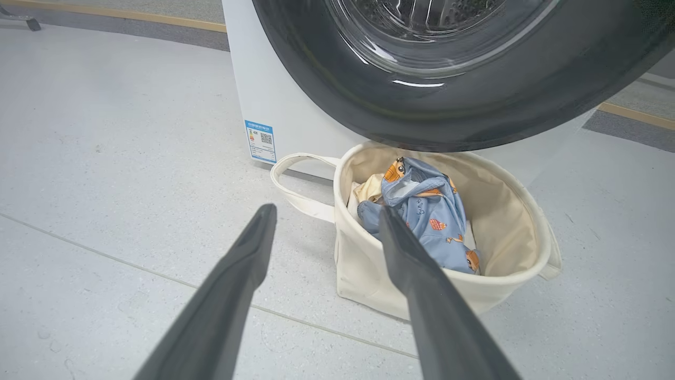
How far off is the big white front-loading washing machine at (284, 106) from whoever took this picture, in inches?
=> 20.6 inches
What's the camera's distance to pixel (398, 126), in inches?
=> 17.0 inches
Answer this for the image: pixel (426, 22) closer to the camera than pixel (275, 333)? Yes or no?
=> Yes
Any idea how far the big white front-loading washing machine at (284, 106) is from the round cream canvas basket at (368, 275), in inches?
=> 14.0 inches
From where this photo was taken, how far away is the round cream canvas basket at (368, 275), in inches?
=> 15.3 inches
Pixel (84, 225) or pixel (399, 198), farther from camera?
=> Pixel (84, 225)
Is it more than 8.6 inches from the camera to pixel (363, 88)? Yes or no?
=> Yes
From this vantage point, how far off is pixel (266, 20), in inches?
=> 14.5 inches
